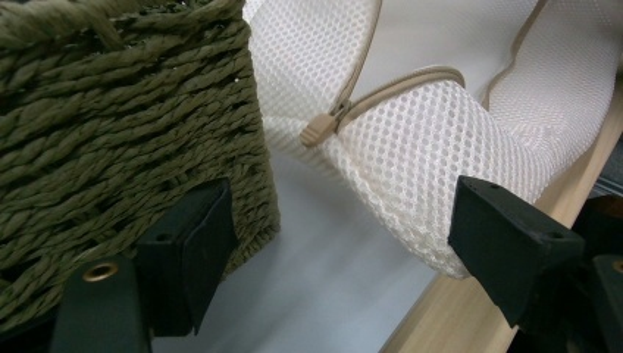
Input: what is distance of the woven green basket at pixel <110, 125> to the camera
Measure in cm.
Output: 7.7 centimetres
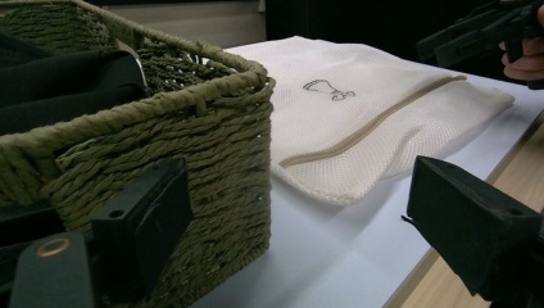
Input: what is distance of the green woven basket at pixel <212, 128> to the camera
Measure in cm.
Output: 11.0 centimetres
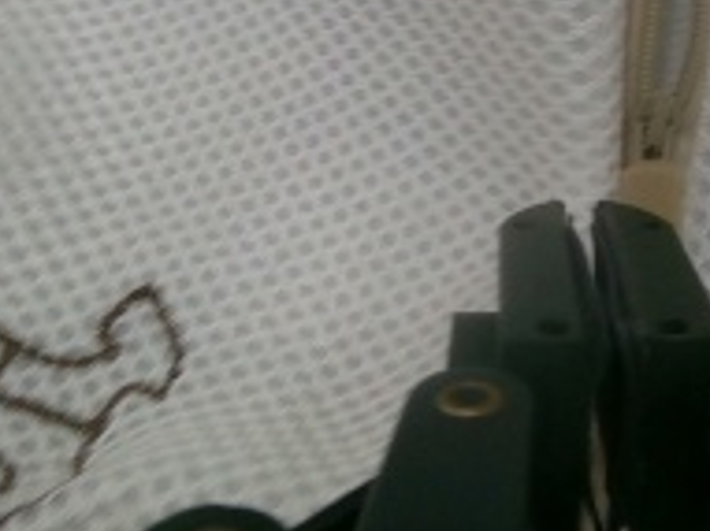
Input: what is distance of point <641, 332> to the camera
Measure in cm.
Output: 7.3 centimetres
